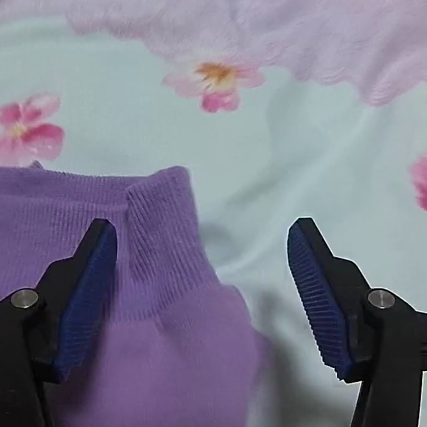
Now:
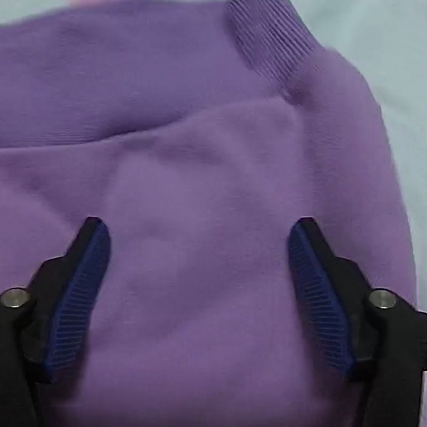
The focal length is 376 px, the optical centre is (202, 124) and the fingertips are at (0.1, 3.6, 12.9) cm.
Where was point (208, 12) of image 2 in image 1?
[107, 200]
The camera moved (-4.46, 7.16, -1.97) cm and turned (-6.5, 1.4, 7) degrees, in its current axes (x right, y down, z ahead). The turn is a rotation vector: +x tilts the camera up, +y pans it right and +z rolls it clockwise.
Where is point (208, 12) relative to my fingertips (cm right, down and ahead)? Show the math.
Match in image 1: (107, 200)
Lens distortion: small
Corrected for the turn = (107, 200) rotated by (6.5, -1.4, -7) degrees = (106, 168)
Shift in y = 168 - 12 = 156 px
Pixels from centre = 168 - 124 = 44 px
Depth = (focal length * move down - pixels from centre * move ahead) / shift = (376 * 7.16 - 44 * (-1.97)) / 156 = (2692.16 - (-86.68)) / 156 = 2778.84 / 156 = 17.8 cm
Right of the camera ≈ 0.3 cm
Down from the camera ≈ -5.5 cm
From the fingertips = (right, down, depth) - fingertips = (0.3, -5.5, 17.8) - (0.1, 3.6, 12.9) = (0.2, -9.1, 4.9) cm
If I closed now, would that point be between the fingertips? no
